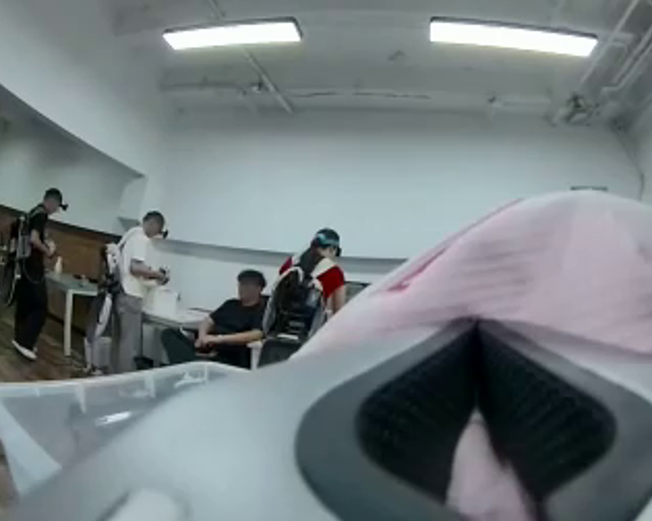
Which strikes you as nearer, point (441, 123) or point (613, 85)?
point (613, 85)

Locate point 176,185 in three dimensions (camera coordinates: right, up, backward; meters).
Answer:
(-1.785, 0.785, -3.821)

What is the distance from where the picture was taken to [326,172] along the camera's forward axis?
320.9 cm

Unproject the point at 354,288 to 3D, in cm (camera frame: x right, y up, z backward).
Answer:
(21.3, -21.4, -250.0)

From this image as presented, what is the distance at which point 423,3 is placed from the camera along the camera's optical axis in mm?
1678

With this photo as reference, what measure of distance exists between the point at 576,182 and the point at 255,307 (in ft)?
10.483

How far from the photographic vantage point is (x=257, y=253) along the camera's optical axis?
3.461m

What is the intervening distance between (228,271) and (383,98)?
2418 millimetres

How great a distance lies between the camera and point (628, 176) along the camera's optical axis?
2.107 metres

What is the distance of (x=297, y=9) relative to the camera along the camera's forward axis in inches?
79.50

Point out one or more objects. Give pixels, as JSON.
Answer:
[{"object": "garment", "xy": [584, 255]}]

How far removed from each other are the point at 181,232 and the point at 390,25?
10.128 ft

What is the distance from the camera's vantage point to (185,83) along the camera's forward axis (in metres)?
3.415

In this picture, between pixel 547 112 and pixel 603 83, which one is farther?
pixel 547 112

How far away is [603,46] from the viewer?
4.018 ft

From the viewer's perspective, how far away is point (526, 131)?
8.237 feet

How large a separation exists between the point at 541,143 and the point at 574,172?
18.60 inches

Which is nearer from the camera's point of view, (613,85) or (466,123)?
(613,85)
